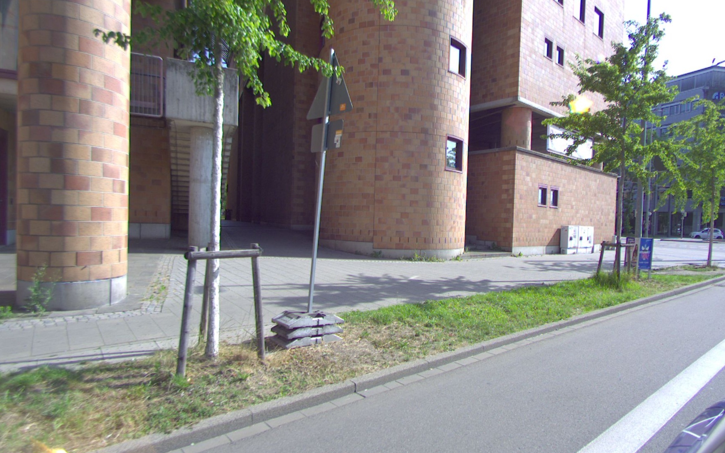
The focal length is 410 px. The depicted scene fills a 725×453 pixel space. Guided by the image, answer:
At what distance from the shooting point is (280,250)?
12877mm

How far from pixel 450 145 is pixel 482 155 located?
206 cm

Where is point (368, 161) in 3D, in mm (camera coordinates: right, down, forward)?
(218, -2109, 13745)

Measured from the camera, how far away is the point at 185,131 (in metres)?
12.4

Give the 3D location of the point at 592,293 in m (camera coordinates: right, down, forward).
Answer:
(5.06, 1.42, 8.86)

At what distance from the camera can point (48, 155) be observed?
5425 millimetres

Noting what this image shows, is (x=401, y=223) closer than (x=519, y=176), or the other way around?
(x=401, y=223)

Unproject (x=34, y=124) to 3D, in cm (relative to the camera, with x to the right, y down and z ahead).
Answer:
(-429, -128, 540)

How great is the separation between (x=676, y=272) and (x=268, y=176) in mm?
20775

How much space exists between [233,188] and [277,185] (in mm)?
25462

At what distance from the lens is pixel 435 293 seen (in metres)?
7.83

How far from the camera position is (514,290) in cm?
843

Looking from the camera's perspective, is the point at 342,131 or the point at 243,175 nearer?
the point at 342,131

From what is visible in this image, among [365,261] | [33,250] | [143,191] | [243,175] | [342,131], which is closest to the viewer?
[342,131]

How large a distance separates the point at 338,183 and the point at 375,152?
1.72 m

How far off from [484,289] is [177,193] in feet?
38.5

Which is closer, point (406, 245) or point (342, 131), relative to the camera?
point (342, 131)

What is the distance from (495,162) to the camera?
17.9 metres

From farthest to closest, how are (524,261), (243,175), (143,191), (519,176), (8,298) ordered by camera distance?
(243,175)
(519,176)
(524,261)
(143,191)
(8,298)

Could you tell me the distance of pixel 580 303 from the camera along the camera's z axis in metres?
7.86

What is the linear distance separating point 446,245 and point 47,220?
11368 millimetres

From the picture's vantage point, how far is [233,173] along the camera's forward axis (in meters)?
45.6

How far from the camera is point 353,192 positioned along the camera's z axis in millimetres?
13990
